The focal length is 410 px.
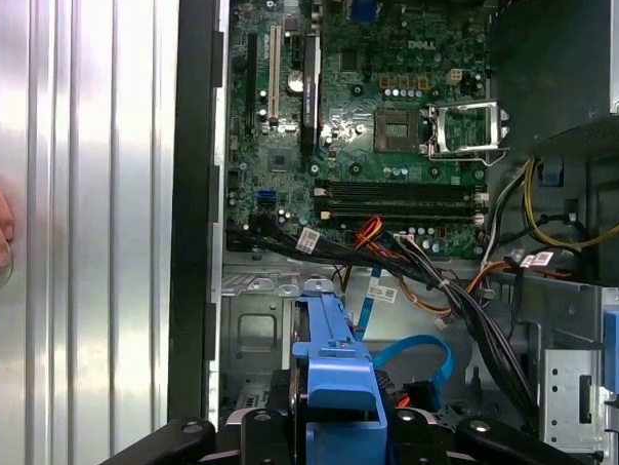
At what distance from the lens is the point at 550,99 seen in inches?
12.18

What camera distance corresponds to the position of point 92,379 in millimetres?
387

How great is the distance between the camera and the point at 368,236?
12.53 inches

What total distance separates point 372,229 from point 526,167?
0.17m

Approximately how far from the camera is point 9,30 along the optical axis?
386 millimetres

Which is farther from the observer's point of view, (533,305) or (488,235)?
(488,235)

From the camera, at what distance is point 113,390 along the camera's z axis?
388 millimetres

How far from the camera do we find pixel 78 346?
0.39m

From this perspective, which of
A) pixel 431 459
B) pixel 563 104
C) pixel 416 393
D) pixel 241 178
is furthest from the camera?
pixel 241 178

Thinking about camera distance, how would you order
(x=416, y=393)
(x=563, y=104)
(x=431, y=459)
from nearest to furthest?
1. (x=431, y=459)
2. (x=416, y=393)
3. (x=563, y=104)

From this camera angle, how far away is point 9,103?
15.13 inches

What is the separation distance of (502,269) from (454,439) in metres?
0.28

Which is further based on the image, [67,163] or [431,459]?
[67,163]

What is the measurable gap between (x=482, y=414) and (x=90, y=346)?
384 millimetres

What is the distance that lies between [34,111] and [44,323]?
0.677 ft

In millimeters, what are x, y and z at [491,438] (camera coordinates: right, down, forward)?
(46, 53, 104)

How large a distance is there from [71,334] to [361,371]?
373 millimetres

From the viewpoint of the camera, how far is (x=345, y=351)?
0.403 ft

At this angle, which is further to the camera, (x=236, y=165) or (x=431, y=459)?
(x=236, y=165)

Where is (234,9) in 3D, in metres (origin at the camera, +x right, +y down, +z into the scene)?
(-0.072, -0.212, 0.383)

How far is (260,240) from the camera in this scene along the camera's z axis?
0.33 meters

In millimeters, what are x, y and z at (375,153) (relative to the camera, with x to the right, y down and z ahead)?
(62, -74, 386)

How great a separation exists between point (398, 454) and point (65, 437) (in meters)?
0.41
